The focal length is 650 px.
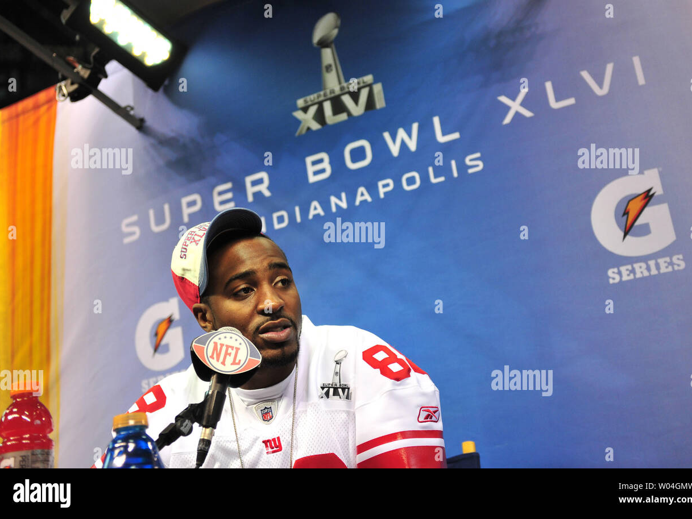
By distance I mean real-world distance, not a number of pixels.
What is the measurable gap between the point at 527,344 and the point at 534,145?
741 mm

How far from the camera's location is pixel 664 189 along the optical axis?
227 centimetres

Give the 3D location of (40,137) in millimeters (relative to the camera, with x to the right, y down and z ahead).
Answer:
(-1549, -620, 3342)

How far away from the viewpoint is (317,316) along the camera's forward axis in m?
2.62

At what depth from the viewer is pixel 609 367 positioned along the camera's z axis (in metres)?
2.22

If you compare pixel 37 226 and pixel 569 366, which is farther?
pixel 37 226

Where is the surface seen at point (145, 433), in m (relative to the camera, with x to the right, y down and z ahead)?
(-0.33, 0.29, 1.09)

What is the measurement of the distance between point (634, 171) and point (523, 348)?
737mm

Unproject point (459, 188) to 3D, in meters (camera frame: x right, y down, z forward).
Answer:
(0.44, -0.27, 2.50)

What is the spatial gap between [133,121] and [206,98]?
1.27ft

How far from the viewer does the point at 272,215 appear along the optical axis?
9.09 feet

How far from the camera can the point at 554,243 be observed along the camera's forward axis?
2362mm

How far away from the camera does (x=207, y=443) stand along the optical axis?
105cm

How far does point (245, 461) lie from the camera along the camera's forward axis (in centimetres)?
161

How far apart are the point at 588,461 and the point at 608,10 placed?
5.37 feet

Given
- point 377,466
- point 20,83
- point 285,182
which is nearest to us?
point 377,466

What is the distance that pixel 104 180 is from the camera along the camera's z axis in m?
3.14

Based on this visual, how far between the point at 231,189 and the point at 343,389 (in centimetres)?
148

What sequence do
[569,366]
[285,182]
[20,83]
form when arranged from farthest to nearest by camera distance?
[20,83] > [285,182] > [569,366]

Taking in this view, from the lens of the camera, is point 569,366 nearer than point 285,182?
Yes

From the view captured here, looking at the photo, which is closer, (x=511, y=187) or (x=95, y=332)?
(x=511, y=187)

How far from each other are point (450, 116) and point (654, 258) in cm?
91

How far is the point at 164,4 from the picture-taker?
10.5ft
